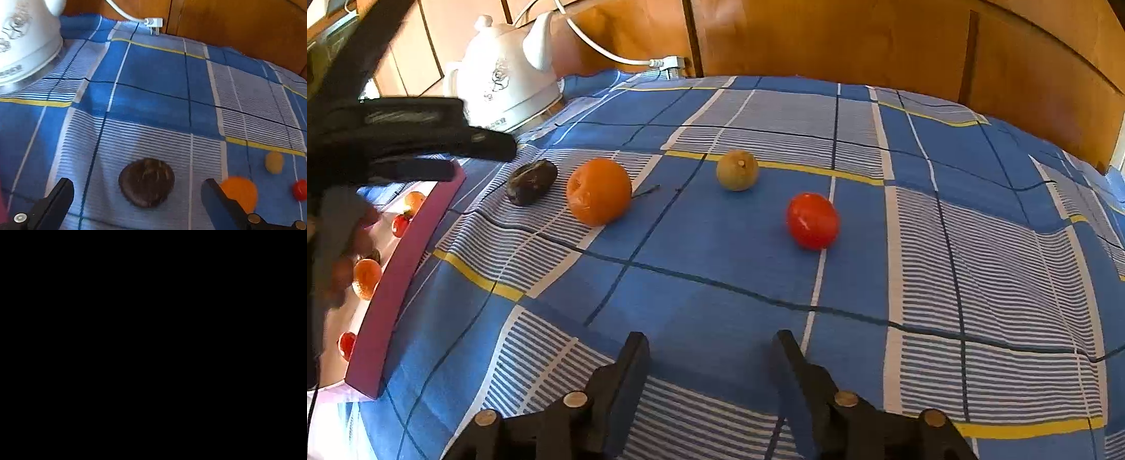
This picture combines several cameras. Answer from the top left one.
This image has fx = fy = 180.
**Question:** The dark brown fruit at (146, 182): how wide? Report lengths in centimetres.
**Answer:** 4.4 centimetres

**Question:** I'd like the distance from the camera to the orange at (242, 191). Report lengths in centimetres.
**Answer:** 13.0 centimetres

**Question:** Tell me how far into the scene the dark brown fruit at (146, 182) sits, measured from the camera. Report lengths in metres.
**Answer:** 0.139 metres

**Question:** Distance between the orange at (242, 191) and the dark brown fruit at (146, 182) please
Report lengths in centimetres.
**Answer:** 8.2 centimetres

